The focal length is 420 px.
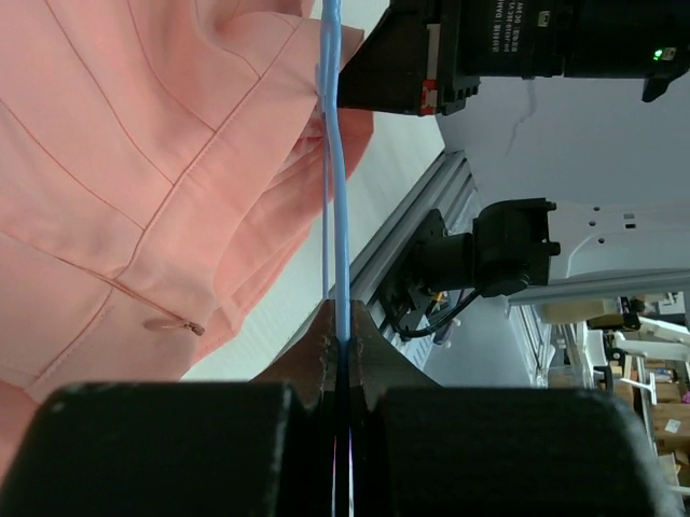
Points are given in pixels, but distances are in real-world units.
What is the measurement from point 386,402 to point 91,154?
19.3 centimetres

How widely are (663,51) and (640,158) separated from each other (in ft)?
1.629

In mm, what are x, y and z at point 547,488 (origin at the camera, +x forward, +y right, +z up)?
(30, 14, -17)

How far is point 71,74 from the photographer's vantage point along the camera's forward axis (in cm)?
18.1

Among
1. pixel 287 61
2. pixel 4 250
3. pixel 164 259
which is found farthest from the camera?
pixel 287 61

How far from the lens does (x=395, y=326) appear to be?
434mm

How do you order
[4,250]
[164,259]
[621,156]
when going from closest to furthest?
[4,250] < [164,259] < [621,156]

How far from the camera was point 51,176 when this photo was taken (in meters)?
0.161

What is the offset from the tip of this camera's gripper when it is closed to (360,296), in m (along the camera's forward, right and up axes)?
(0.257, 0.011, -0.021)

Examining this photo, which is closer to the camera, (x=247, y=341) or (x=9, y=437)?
(x=9, y=437)

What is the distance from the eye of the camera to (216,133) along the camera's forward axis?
23.0 centimetres

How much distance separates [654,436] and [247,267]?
4.716 metres

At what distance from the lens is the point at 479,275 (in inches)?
17.06

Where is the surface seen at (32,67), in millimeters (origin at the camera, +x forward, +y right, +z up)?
(167, -127, 75)

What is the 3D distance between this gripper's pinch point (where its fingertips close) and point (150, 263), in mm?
87

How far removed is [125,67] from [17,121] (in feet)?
0.217

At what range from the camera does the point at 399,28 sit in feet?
0.847

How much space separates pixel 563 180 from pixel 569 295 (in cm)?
19.7

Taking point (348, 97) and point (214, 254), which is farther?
point (348, 97)

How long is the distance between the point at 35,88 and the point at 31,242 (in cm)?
6.8

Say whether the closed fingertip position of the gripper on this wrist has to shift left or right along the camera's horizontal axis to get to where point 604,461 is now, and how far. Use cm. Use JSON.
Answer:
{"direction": "right", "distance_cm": 2.1}

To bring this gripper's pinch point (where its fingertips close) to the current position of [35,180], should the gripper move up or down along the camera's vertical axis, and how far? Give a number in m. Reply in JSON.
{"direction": "up", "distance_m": 0.045}

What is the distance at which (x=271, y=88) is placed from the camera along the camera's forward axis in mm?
238

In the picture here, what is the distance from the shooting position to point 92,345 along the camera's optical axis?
0.477ft

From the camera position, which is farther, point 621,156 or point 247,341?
point 621,156

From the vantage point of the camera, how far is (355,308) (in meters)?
0.135

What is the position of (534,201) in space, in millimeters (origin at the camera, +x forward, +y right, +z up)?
(419, 182, 53)
